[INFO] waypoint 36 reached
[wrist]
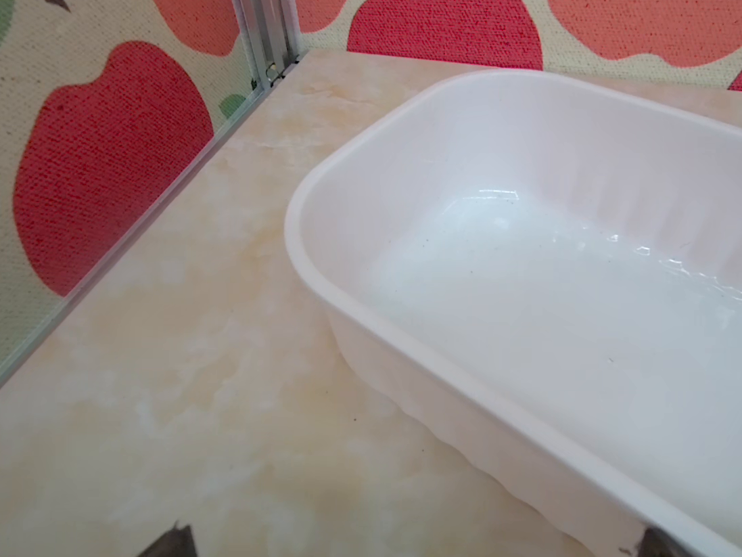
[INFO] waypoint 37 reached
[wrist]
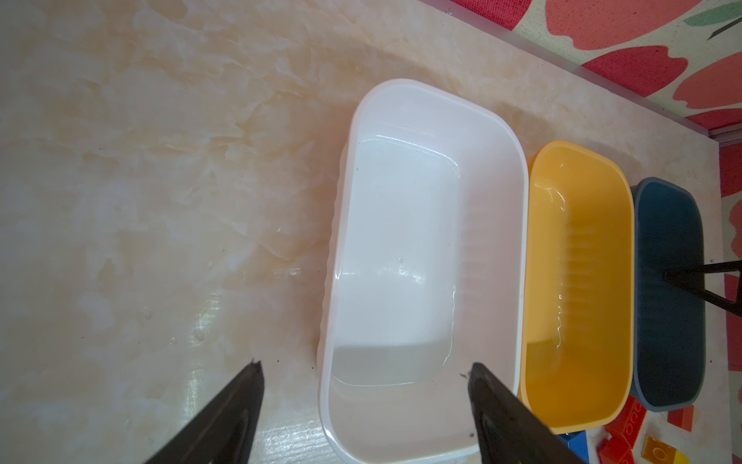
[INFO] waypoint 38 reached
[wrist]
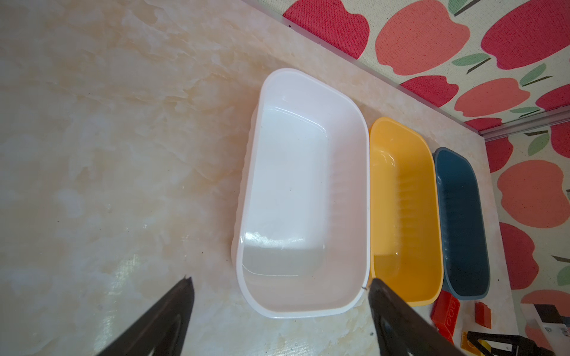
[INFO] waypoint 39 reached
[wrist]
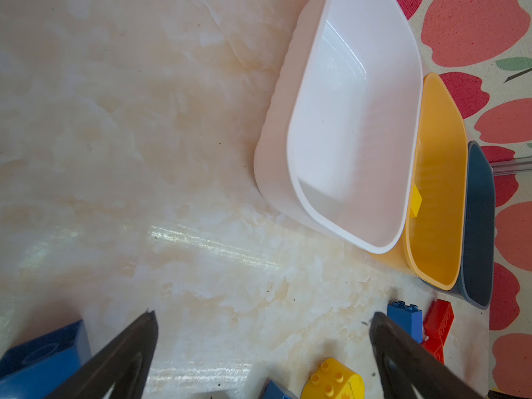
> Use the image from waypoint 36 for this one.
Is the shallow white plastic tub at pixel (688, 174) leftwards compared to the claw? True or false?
False
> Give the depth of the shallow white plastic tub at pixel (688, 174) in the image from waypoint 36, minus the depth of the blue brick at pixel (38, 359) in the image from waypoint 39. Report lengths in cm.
9.9 cm
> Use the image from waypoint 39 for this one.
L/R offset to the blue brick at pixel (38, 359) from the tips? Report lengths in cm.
Left by 10.4 cm
